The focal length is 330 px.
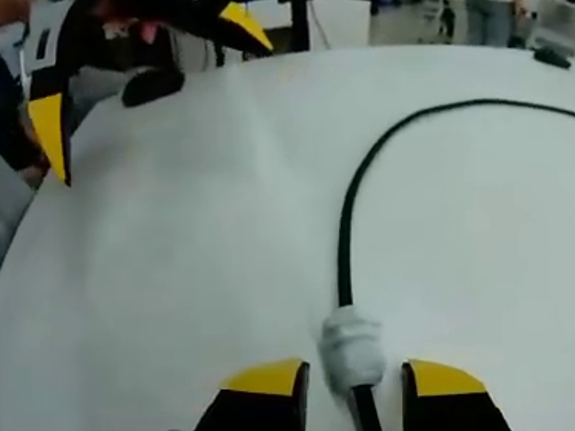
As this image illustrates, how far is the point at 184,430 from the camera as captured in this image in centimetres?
10.7

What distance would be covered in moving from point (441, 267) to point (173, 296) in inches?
5.50

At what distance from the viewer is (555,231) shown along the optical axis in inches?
6.17

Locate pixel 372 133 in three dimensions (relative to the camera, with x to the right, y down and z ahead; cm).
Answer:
(7.2, -7.2, 27.0)

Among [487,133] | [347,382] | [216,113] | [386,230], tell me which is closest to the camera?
[347,382]

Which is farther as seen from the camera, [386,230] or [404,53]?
[404,53]

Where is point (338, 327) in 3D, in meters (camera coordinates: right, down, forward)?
(0.019, 0.044, 0.121)

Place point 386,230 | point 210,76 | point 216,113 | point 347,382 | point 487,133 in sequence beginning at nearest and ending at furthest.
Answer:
point 347,382, point 386,230, point 487,133, point 216,113, point 210,76

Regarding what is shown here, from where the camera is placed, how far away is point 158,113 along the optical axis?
37.3 cm

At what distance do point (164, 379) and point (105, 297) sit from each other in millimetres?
66

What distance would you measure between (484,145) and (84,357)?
1.067 ft

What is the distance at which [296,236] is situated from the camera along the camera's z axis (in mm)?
185

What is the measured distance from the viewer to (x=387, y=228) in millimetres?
180

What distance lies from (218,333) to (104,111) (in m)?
0.437

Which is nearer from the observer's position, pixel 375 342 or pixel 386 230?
pixel 375 342

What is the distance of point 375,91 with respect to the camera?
351 millimetres

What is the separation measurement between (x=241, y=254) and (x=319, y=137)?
138 mm

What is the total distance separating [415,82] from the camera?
373 millimetres

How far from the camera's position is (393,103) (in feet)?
1.044

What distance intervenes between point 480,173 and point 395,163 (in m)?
0.066

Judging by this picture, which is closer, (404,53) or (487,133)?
(487,133)

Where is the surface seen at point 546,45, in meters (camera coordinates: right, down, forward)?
(2.114, -1.458, 1.829)

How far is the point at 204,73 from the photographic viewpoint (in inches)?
19.42
